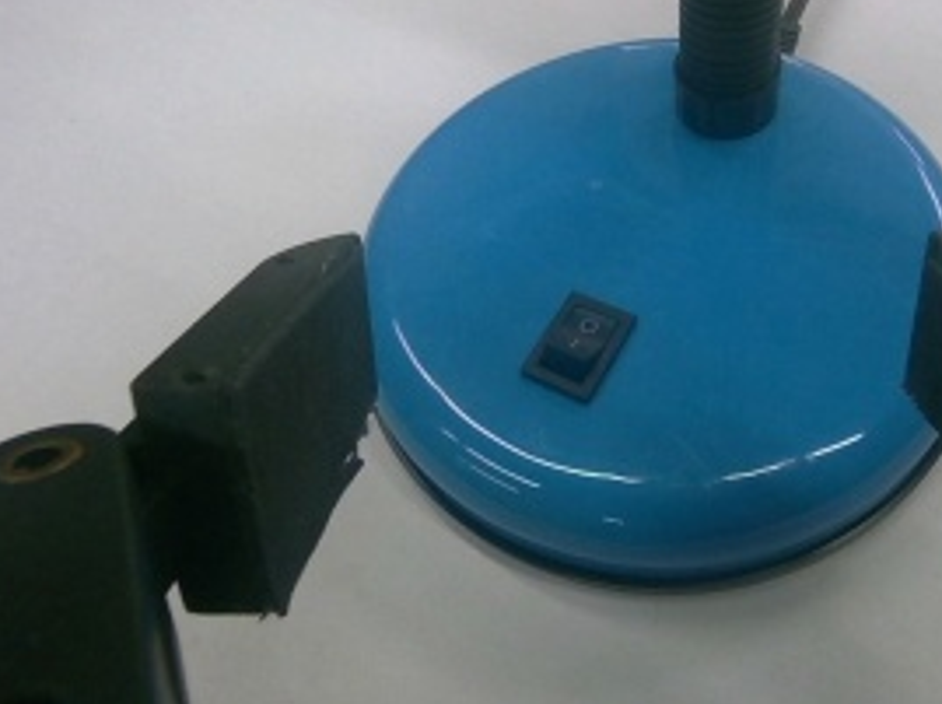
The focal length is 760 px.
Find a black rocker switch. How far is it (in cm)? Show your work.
Location: (569, 362)
Opposite edges: (555, 386), (604, 301)
Size in the image = sqrt((604 - 555)**2 + (386 - 301)**2) = 98 px
True size ~ 2.0 cm
Distance = focal length * true size / size in the image = 760 * 2.0 / 98 = 15.5 cm
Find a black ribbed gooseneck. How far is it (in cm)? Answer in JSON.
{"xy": [719, 26], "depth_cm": 15.9}
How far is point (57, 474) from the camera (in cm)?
6.2
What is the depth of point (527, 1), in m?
0.256
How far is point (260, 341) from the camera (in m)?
0.074
